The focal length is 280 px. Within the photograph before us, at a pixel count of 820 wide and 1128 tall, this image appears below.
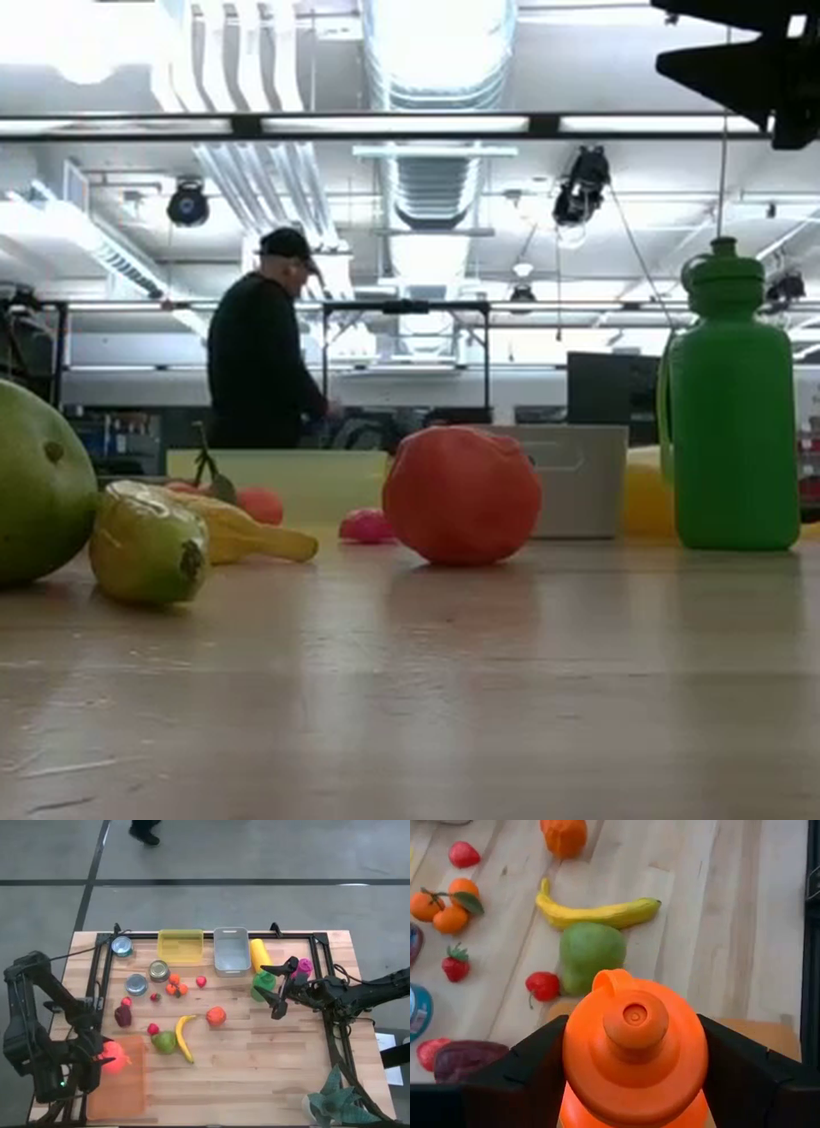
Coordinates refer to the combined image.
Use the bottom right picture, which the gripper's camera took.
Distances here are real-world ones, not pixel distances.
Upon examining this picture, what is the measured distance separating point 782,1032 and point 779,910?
200 mm

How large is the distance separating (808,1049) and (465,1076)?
0.393 meters

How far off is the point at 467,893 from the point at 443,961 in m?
0.100

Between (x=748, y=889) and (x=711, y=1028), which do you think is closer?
(x=711, y=1028)

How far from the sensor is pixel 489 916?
1.317 ft

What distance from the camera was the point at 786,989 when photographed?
359 millimetres

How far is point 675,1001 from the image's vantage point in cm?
9.2

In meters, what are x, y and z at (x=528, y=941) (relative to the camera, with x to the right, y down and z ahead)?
(-0.122, -0.046, 0.387)

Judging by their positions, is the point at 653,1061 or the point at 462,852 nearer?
the point at 653,1061

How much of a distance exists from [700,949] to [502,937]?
27.8cm

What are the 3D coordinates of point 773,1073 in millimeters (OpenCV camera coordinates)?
(36, 22, 63)

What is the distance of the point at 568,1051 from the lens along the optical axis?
3.29 inches

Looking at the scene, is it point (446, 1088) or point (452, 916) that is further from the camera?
point (452, 916)

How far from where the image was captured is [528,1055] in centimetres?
7.0

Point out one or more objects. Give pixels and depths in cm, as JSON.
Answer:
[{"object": "round cap", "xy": [632, 1044], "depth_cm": 7.1}]

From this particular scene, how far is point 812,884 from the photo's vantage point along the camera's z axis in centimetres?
38.0

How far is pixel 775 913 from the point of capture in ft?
1.290

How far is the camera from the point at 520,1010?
14.02 inches
